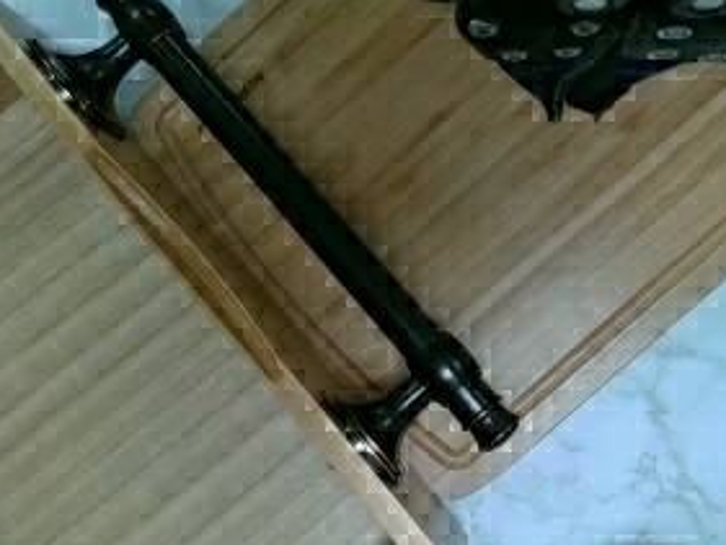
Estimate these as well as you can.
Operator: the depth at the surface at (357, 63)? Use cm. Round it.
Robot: I'd say 44 centimeters.
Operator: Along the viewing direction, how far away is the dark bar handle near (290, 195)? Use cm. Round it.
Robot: Somewhere near 38 centimeters.
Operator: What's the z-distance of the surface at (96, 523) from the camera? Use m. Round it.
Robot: The depth is 0.44 meters.
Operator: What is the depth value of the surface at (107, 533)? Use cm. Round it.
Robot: I'd estimate 43 centimeters.
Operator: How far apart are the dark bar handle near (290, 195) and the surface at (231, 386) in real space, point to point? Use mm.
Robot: My estimate is 116 millimeters.
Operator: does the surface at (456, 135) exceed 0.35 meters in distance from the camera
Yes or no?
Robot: yes
